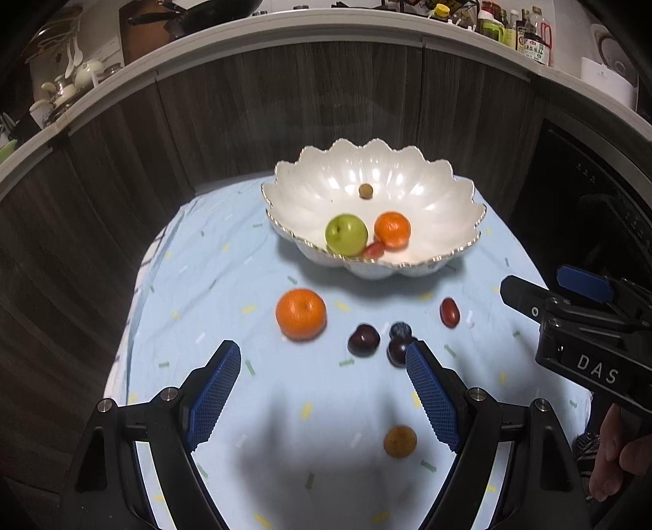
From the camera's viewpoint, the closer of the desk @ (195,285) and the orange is the orange.
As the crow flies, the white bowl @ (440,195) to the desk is 365 mm.
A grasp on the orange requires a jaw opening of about 46 mm.
